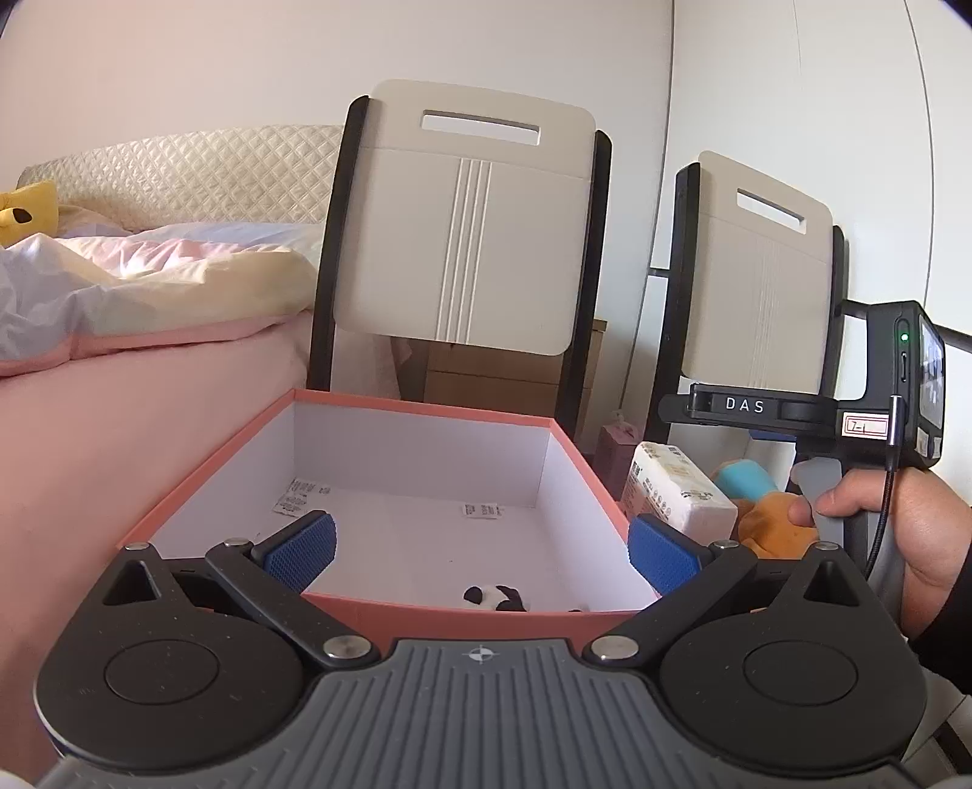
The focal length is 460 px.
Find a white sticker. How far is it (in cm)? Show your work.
Location: (474, 510)
Endpoints: (462, 511), (502, 511)
Size in pixels = 502 - 462 = 40 px
True size ~ 4.4 cm
Depth = focal length * true size / size in pixels = 460 * 4.4 / 40 = 50.6 cm
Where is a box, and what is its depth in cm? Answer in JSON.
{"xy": [666, 486], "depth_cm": 35.5}
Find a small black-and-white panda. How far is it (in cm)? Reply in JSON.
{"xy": [487, 598], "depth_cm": 27.0}
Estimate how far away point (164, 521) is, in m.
0.211
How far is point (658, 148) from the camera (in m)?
1.224
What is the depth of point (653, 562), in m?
0.118
